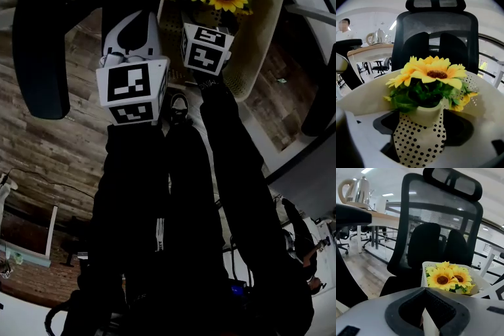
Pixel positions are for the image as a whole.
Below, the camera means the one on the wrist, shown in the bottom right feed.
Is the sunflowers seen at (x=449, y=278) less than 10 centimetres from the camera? no
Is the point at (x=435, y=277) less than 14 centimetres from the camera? no
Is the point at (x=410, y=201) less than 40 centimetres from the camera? yes
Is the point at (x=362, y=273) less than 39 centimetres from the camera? no
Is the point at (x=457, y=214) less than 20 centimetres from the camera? no
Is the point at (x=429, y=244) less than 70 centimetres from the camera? yes
